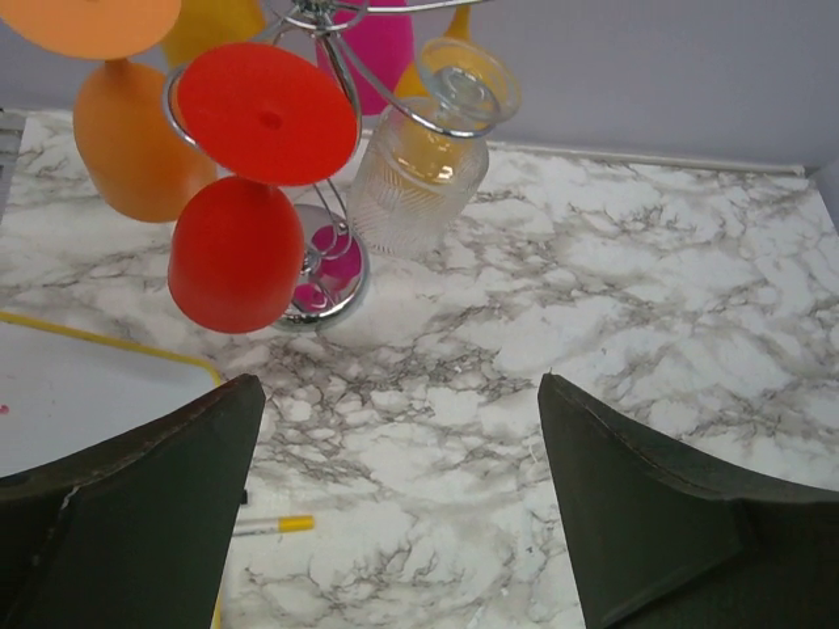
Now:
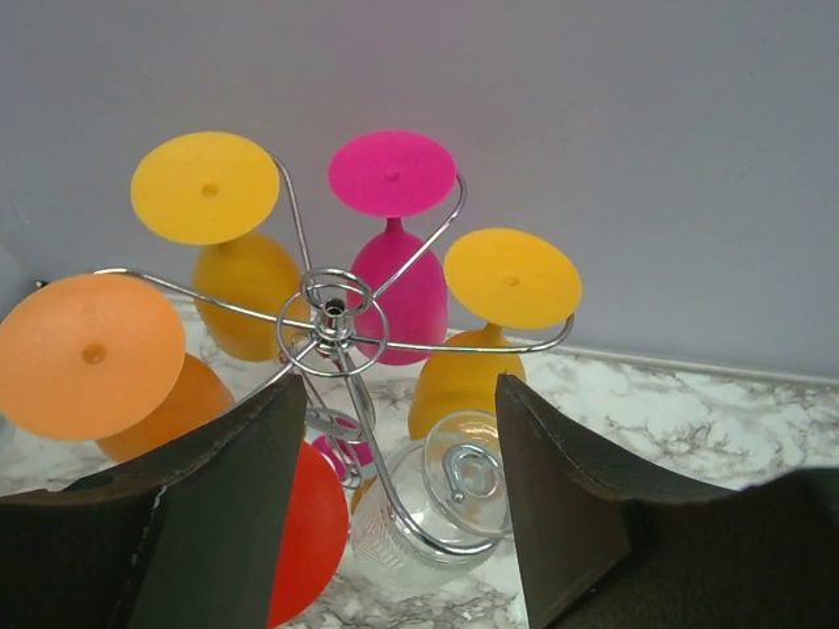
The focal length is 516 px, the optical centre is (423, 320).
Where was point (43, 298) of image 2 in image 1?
out of view
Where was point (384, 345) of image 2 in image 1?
[364, 11]
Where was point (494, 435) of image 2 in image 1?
[476, 58]
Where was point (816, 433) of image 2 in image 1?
[754, 209]
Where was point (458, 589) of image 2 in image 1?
[447, 349]
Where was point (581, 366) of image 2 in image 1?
[542, 161]
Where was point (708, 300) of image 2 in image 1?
[657, 71]
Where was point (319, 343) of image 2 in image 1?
[304, 3]
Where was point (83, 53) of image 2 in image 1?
out of view
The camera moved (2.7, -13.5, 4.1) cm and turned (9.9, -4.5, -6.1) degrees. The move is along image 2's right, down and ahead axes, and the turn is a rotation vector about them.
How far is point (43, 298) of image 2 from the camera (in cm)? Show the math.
In image 1: out of view, so can't triangulate
Depth by eye ≈ 22.0 cm
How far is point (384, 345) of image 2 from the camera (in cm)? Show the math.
In image 1: (364, 11)
Lens distortion: small
Corrected for the turn = (364, 11) rotated by (-9.9, 4.5, 6.1) degrees = (434, 121)
Parallax in y = 121 - 345 = -224 px
Pixels from centre = 121 - 320 = -199 px
Depth = (focal length · move down - pixels from centre · move ahead) / parallax = (516 · (-13.5) - (-199) · 4.1) / (-224) = (-6966 - (-815.9)) / (-224) = -6150.1 / (-224) = 27.5 cm
